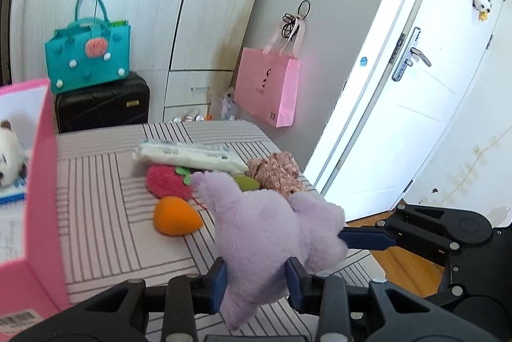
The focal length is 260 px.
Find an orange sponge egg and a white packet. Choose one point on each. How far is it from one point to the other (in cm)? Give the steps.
Orange sponge egg: at (176, 216), depth: about 24.8 cm
White packet: at (178, 154), depth: about 28.5 cm
Difference across the image: about 6.9 cm
Depth difference = 28.5 - 24.8 = 3.7 cm
Straight-line distance = sqrt(difference across the image^2 + depth difference^2) = sqrt(6.9^2 + 3.7^2) = 7.8 cm
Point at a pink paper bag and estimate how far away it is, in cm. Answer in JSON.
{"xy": [267, 76], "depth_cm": 88.4}
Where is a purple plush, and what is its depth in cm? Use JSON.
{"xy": [262, 229], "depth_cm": 14.1}
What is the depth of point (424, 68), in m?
0.73
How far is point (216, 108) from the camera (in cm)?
121.0
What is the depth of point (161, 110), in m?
1.11
